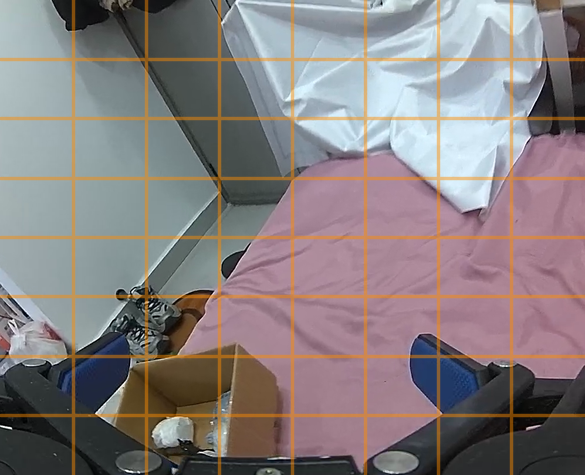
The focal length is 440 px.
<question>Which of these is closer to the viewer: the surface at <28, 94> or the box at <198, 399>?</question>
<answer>box at <198, 399></answer>
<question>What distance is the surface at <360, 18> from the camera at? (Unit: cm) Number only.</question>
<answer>84.1</answer>
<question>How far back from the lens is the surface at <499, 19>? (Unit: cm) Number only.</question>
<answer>64.7</answer>
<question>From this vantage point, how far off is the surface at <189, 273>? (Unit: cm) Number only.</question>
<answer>165.5</answer>
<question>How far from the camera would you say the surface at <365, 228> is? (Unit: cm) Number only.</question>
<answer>63.8</answer>
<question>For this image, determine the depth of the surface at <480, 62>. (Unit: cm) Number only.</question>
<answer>69.3</answer>
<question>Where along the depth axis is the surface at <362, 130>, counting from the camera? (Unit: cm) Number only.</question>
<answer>79.4</answer>
